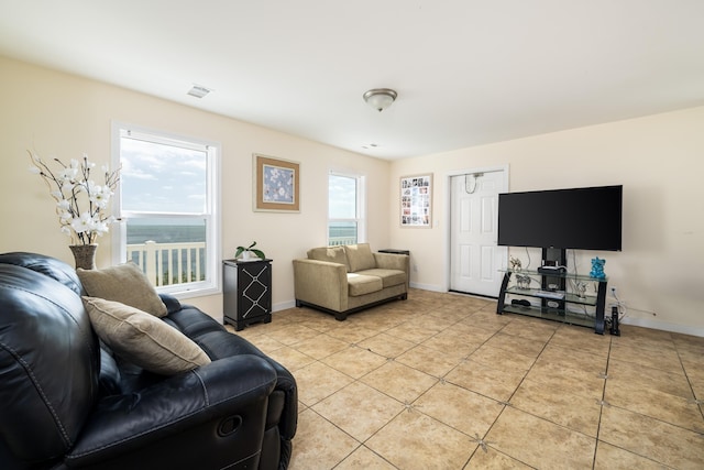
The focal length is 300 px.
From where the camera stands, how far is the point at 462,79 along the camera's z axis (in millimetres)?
2590

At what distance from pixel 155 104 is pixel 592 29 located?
12.0ft

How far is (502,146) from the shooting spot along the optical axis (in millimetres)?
4426

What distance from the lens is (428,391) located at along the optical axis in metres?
2.11

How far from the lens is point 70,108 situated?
2570 mm

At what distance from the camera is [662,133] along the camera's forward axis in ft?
10.8

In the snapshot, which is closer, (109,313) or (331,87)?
(109,313)

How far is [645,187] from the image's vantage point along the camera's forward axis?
11.2 ft

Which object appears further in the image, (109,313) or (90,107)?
(90,107)

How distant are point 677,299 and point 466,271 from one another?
2.35 metres

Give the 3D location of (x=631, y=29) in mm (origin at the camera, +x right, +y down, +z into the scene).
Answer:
(1784, -1311, 1925)

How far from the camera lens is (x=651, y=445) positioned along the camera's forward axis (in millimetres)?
1606

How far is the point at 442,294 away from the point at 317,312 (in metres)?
2.18

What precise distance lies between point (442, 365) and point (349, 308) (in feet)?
4.73

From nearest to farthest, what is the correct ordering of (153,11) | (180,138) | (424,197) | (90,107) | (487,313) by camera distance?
(153,11) → (90,107) → (180,138) → (487,313) → (424,197)

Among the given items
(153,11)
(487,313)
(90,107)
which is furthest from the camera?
(487,313)

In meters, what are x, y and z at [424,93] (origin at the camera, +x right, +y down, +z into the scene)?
(0.68, -1.34, 2.84)

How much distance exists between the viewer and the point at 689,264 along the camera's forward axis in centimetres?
321

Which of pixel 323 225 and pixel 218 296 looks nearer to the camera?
pixel 218 296

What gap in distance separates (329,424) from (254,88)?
9.09 ft

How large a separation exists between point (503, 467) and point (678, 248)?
11.3 feet

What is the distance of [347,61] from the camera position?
232cm

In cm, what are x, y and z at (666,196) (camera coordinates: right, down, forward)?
(343, -42, 330)
